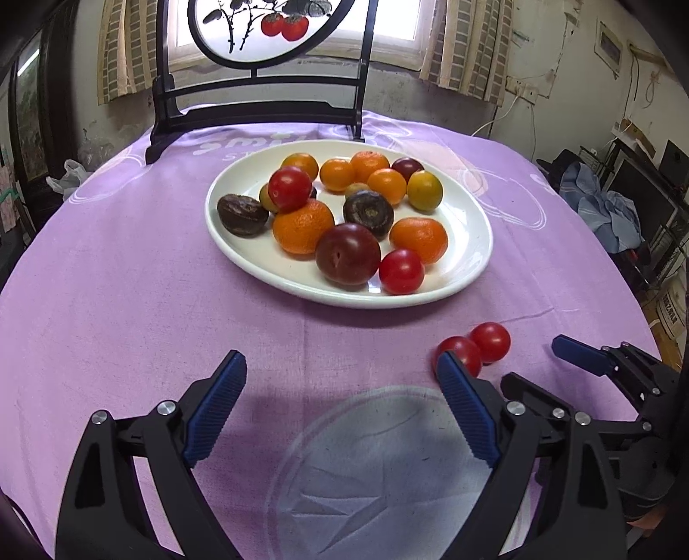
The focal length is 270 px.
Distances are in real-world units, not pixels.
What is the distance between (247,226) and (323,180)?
10.2cm

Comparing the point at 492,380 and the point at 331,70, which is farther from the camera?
the point at 331,70

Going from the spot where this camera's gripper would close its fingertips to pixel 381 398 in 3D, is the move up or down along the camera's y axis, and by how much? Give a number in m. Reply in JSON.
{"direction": "down", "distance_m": 0.030}

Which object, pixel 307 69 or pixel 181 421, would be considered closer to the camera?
pixel 181 421

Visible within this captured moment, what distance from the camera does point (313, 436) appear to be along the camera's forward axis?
0.400 feet

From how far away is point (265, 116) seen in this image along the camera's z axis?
35.8 cm

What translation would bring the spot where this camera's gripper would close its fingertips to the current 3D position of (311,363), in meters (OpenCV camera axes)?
(-0.016, 0.012, 0.018)

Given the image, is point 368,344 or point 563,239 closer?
point 368,344

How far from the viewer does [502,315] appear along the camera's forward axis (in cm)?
18.7

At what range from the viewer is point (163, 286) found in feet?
0.554

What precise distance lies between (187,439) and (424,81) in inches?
45.18

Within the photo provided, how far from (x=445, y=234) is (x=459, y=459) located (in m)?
0.150

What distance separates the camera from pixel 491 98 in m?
0.657

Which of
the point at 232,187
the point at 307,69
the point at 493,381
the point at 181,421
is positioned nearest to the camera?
the point at 181,421

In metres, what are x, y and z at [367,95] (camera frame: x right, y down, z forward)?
(0.103, -0.724, 0.828)

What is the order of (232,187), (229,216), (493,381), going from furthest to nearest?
(232,187) → (229,216) → (493,381)

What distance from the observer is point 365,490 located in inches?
4.09

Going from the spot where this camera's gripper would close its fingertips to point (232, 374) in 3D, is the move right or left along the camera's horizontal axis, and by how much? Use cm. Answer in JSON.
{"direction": "left", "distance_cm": 4.4}

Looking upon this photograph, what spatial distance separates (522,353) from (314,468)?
167mm

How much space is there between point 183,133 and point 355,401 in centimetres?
53.7

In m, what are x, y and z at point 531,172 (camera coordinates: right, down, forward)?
(0.394, -0.230, 0.409)

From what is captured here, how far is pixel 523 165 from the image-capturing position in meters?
0.425

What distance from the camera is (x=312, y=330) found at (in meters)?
0.163

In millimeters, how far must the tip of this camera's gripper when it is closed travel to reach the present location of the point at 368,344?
35

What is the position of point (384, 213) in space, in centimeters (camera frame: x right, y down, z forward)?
(3.5, -5.7, 20.7)

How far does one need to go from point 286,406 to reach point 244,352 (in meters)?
0.042

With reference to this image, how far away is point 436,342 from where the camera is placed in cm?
16.6
